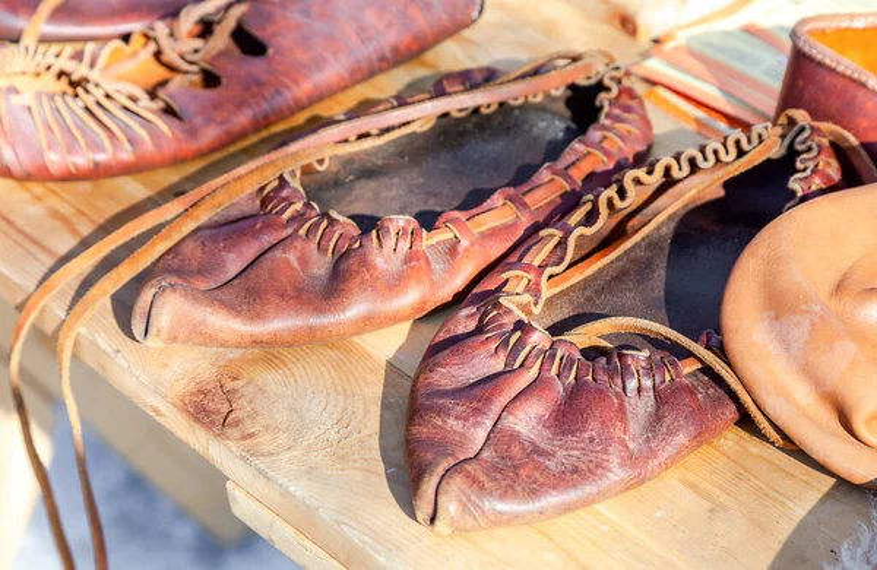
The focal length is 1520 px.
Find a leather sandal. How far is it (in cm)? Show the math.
Location: (396, 211)
Edge pixels: (138, 338), (638, 97)
Span in the image = √((638 - 138)² + (338 - 97)²) = 555 px
True span ≈ 22.0 cm
Depth = focal length × true span / span in the image = 1520 × 22.0 / 555 = 60.3 cm
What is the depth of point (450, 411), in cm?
52.2
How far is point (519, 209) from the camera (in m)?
0.60
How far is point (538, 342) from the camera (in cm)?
53.9
